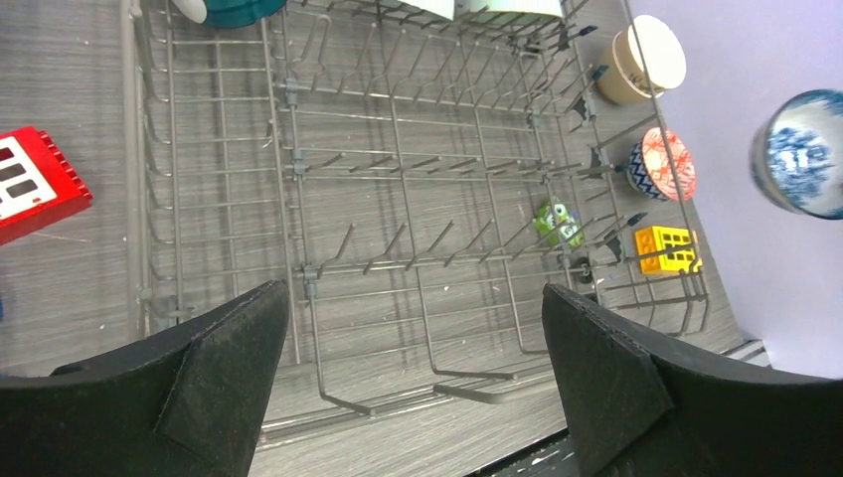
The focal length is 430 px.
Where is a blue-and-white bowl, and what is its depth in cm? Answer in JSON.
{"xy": [797, 144], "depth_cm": 41.1}
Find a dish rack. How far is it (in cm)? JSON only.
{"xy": [358, 134], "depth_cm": 47.8}
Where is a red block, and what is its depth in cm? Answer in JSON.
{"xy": [45, 194], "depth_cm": 31.5}
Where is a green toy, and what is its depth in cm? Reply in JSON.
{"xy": [554, 214], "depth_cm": 54.9}
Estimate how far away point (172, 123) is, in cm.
39.2
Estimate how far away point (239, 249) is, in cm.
39.5
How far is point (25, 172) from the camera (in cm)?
31.3
